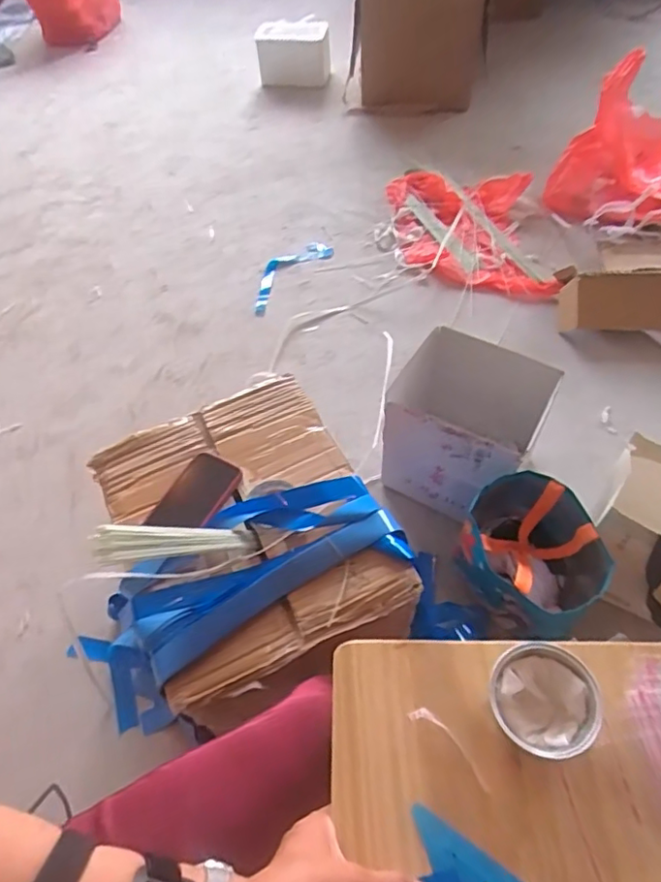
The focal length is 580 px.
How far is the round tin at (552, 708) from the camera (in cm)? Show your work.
Opposite edges: (545, 642), (545, 759)
Real size ≈ 9.3 cm
Size in pixels = 759 - 642 = 117 px
Distance = focal length × real size / size in pixels = 580 × 9.3 / 117 = 46.1 cm
